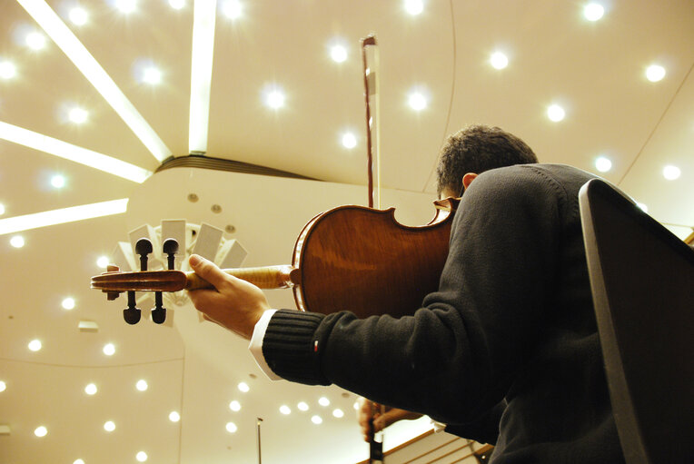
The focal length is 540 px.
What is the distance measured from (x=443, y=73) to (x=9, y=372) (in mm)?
8210

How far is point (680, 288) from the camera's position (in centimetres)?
78

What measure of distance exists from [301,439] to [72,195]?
5.63 meters

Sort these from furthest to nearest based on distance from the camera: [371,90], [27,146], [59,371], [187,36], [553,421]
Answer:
[59,371] → [27,146] → [187,36] → [371,90] → [553,421]

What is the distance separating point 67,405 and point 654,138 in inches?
376

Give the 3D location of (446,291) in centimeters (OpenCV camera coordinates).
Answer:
(18, 11, 100)

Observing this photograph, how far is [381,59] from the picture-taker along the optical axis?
17.7 ft

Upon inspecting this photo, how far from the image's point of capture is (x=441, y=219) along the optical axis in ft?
4.91

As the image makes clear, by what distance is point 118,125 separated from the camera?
6312 mm

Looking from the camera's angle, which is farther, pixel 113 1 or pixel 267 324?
pixel 113 1

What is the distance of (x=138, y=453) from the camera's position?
984cm

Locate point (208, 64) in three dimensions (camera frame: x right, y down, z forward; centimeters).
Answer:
(-145, -174, 566)

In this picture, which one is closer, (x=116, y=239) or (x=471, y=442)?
(x=471, y=442)

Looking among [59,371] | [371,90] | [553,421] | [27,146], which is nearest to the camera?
[553,421]

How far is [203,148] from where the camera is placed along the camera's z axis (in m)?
6.61

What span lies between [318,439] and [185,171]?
5602mm

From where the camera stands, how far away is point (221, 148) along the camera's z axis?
6543mm

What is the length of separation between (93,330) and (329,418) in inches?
160

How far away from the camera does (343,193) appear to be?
6570 millimetres

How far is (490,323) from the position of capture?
0.93 m

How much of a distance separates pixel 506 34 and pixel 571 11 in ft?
1.92

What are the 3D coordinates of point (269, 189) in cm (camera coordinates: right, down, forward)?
(-93, -51, 652)
